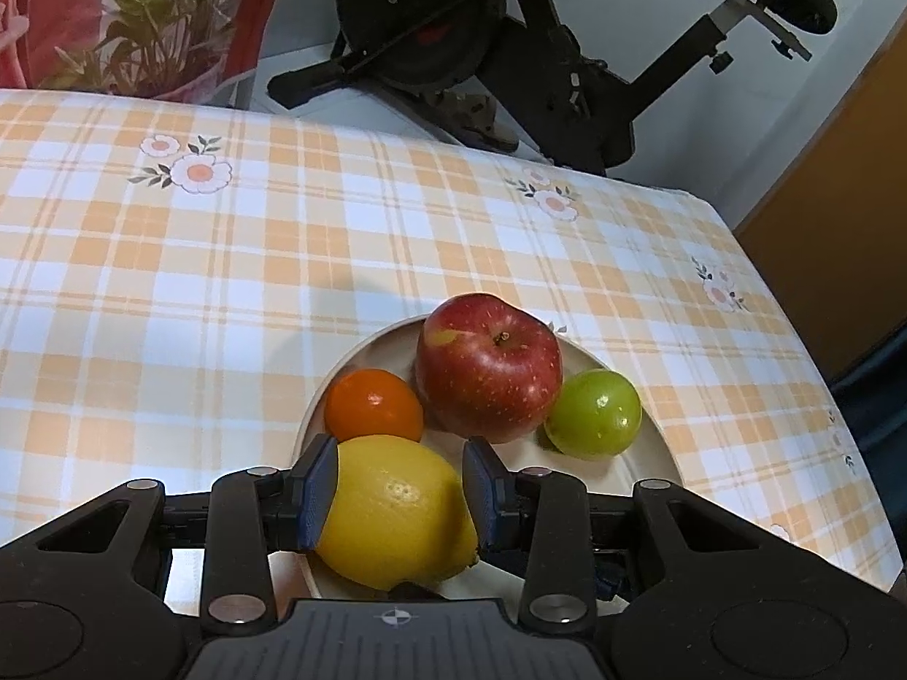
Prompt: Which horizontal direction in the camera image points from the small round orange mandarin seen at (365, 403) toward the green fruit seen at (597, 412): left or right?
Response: right

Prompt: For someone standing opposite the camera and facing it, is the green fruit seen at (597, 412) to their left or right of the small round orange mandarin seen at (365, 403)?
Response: left

